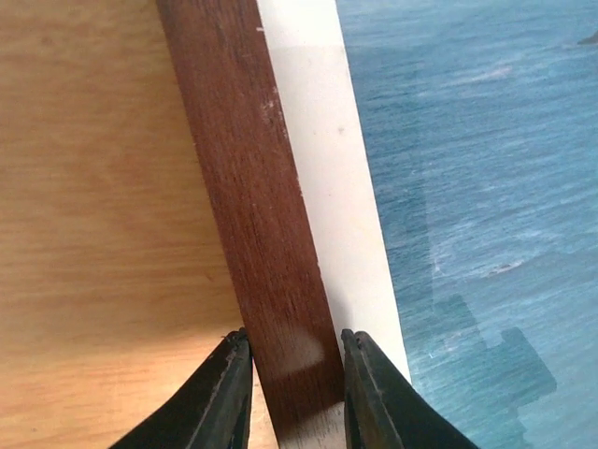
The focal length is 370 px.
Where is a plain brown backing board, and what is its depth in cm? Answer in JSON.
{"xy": [215, 36], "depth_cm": 8.4}
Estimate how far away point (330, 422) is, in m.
0.090
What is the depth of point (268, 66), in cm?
8.5
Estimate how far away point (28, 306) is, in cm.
10.3
